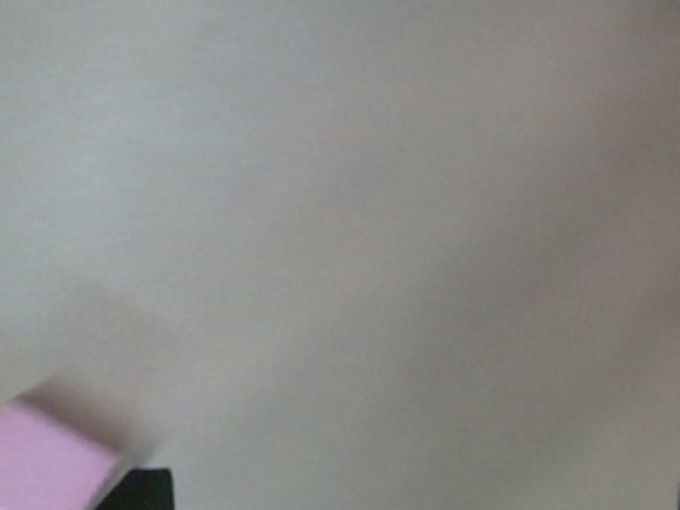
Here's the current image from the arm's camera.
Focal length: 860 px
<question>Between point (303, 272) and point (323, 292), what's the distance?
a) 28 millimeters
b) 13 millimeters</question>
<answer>b</answer>
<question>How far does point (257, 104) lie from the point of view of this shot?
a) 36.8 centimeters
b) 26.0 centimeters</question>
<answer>a</answer>
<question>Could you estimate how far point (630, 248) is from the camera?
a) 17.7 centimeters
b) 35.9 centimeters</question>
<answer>b</answer>
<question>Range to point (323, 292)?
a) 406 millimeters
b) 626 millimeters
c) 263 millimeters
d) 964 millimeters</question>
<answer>a</answer>
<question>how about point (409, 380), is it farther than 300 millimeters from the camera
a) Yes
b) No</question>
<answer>a</answer>
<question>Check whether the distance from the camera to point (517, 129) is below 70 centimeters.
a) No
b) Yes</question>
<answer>b</answer>
